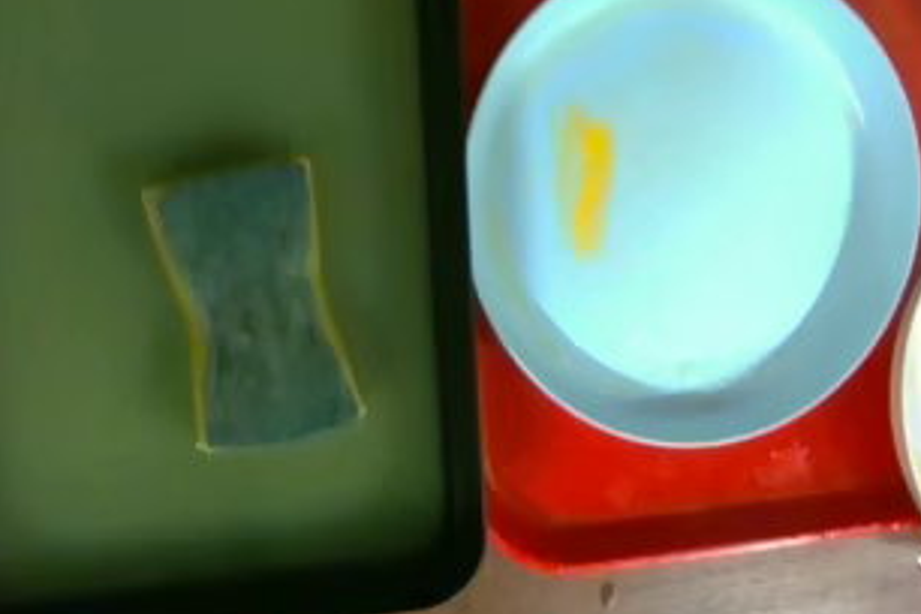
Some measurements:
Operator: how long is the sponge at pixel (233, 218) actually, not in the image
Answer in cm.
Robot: 9.1 centimetres.
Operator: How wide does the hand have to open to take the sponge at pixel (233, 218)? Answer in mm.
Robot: I'd say 45 millimetres.
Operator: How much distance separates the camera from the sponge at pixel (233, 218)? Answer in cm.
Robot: Depth: 32.6 centimetres.
